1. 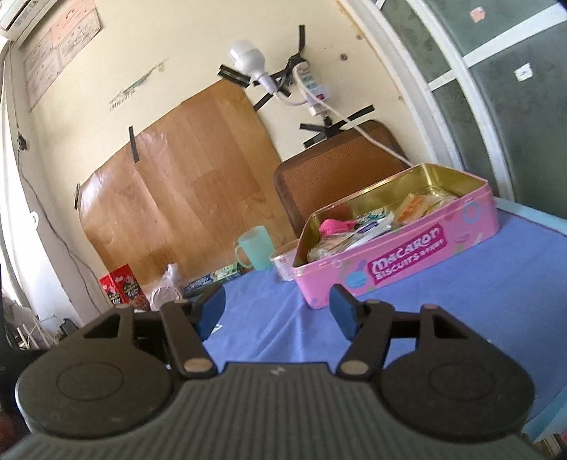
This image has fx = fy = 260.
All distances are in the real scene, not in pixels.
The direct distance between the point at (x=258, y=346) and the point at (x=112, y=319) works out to 30.3 centimeters.
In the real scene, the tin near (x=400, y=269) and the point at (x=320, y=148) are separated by 48.8 centimeters, point to point.
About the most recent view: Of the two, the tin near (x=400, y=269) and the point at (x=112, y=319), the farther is the tin near (x=400, y=269).
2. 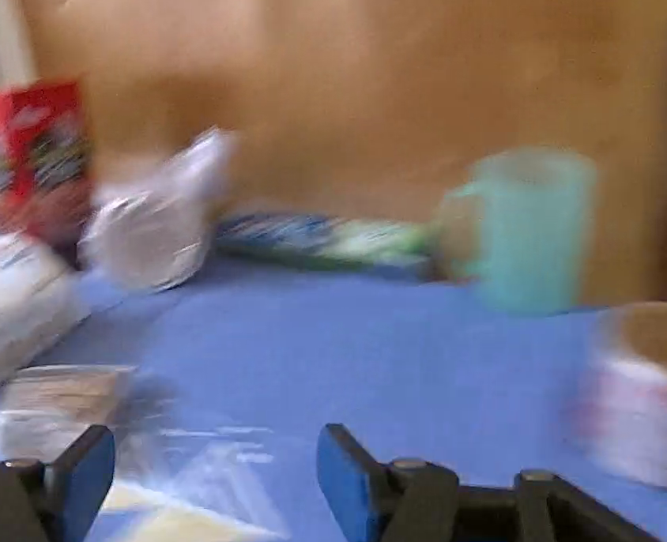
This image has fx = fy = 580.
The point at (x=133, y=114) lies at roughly 65.4 centimeters from the camera.
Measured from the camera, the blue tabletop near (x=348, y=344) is 38.2 centimeters away.
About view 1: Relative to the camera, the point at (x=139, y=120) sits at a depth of 77.0 centimeters.
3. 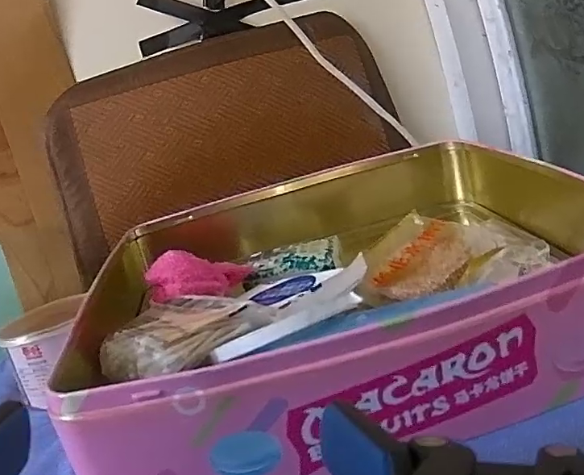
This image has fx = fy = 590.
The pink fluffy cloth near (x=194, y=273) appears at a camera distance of 41.9 centimeters.
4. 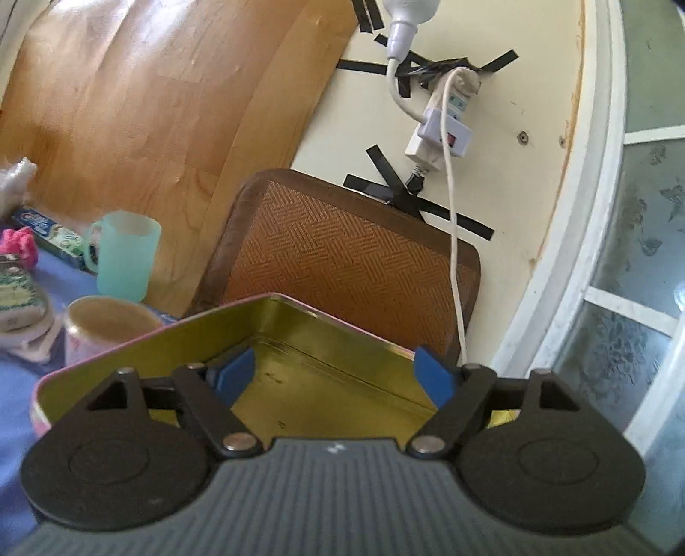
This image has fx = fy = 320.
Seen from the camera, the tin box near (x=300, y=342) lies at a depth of 34.5 centimeters.
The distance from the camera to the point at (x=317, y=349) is 34.4 centimeters.
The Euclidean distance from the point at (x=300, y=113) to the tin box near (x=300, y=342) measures 32.8 centimeters.
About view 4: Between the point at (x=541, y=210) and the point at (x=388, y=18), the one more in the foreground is the point at (x=388, y=18).
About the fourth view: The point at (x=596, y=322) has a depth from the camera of 35.7 centimeters.
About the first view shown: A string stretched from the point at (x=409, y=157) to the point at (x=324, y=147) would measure 27.2 centimeters.
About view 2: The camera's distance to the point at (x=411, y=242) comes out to 49.0 centimeters.
